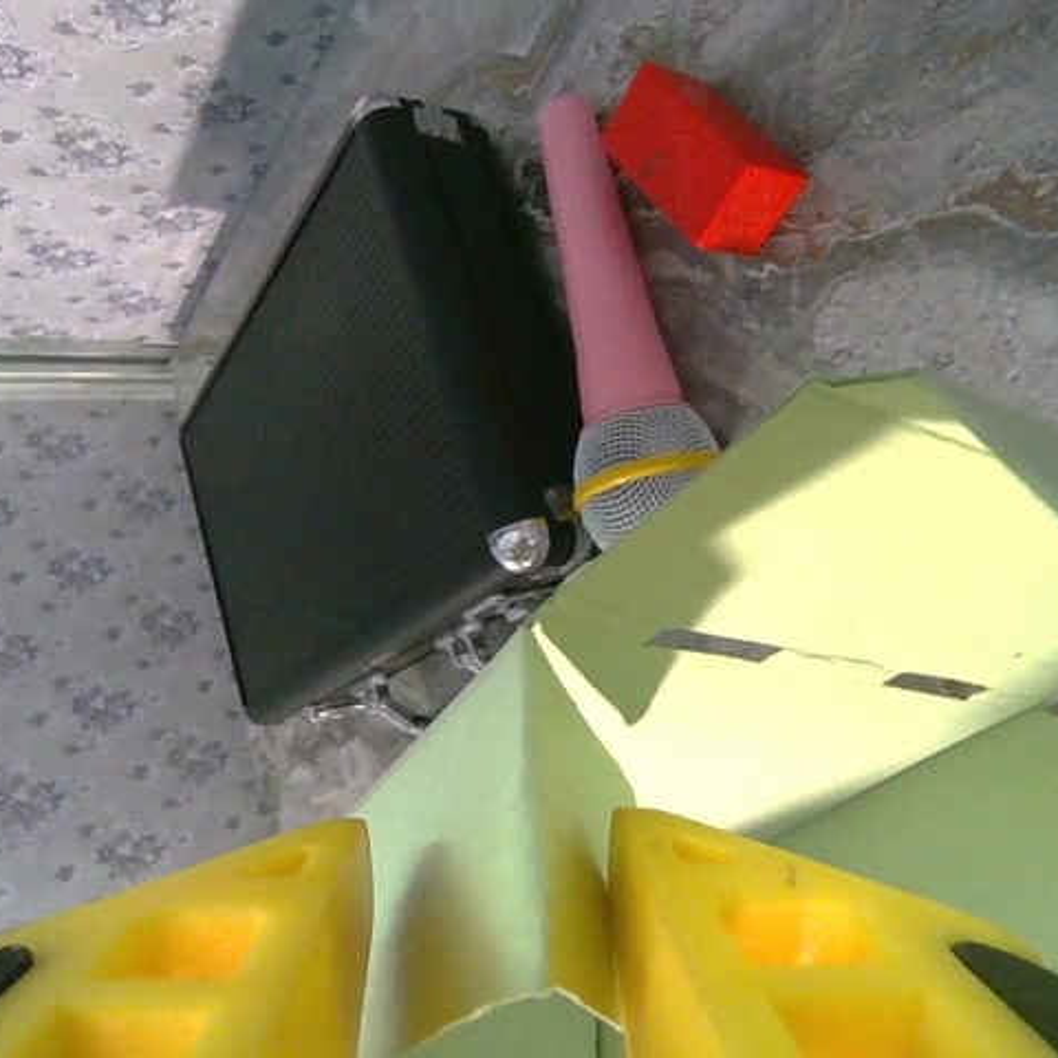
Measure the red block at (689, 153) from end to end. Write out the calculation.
True size ≈ 6.6 cm
Edges: (624, 94), (773, 229)
Apparent size = √((773 - 624)² + (229 - 94)²) = 201 px
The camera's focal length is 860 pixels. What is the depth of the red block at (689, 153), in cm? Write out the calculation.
Depth = focal length · true size / apparent size = 860 · 6.6 / 201 = 28.2 cm
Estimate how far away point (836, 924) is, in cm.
7.0
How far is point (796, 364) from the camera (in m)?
0.273
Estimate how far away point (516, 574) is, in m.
0.305
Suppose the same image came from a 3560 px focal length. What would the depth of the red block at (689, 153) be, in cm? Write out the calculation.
Depth = focal length · true size / apparent size = 3560 · 6.6 / 201 = 116.9 cm
